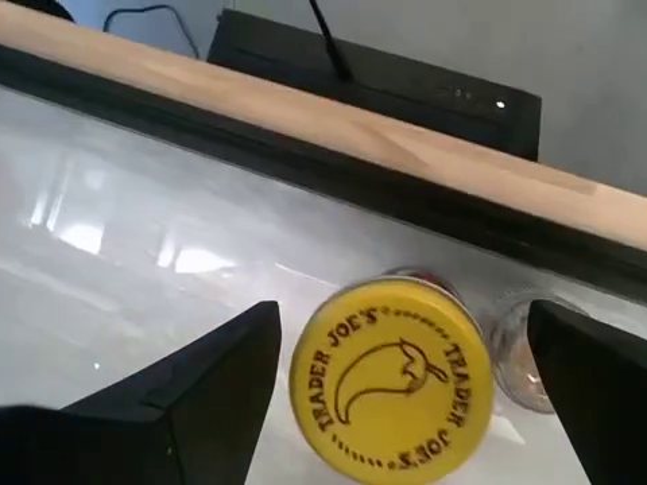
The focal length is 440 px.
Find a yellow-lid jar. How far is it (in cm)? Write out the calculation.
Pixel: (392, 367)
Edge pixels: (289, 380), (492, 380)
Span in the image = 492 - 289 = 203 px
Physical span ≈ 4.9 cm
Depth = focal length · physical span / span in the image = 440 · 4.9 / 203 = 10.6 cm
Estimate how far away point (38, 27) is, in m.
0.239
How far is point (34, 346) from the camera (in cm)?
24.7
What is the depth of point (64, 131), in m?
0.246
